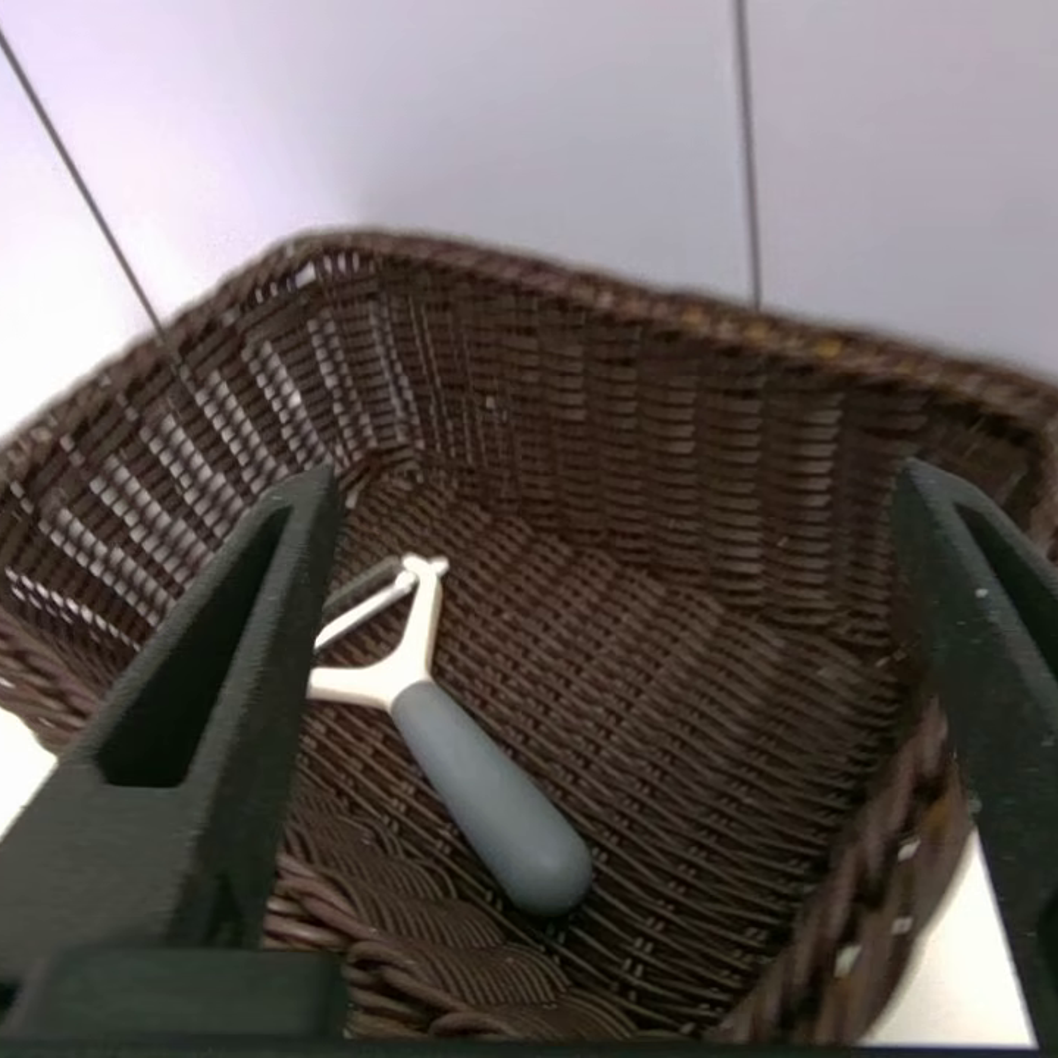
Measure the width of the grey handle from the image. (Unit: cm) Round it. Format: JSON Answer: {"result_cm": 2}
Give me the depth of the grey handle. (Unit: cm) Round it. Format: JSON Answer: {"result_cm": 25}
